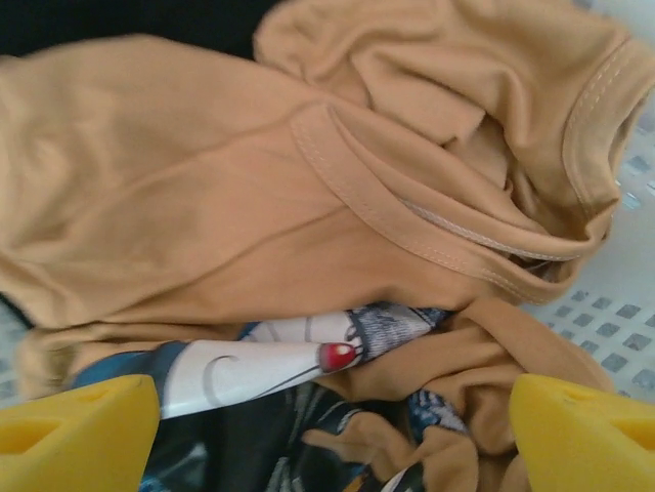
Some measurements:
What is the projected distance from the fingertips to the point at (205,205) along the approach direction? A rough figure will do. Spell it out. seven centimetres
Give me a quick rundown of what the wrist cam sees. Crumpled tan fabric with stitched hems fills most of the view, with a dark printed piece of cloth showing underneath. It all sits on a pale surface with small grey squares, and there's something black at the top left. Two yellow gripper fingertips show at the bottom corners.
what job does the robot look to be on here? It looks like it's handling clothes, maybe about to pick one up.
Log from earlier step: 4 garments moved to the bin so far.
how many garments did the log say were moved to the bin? 4 garments
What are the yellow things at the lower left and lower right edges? They're the gripper's fingertips.
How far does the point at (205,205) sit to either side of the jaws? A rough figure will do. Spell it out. left by five centimetres
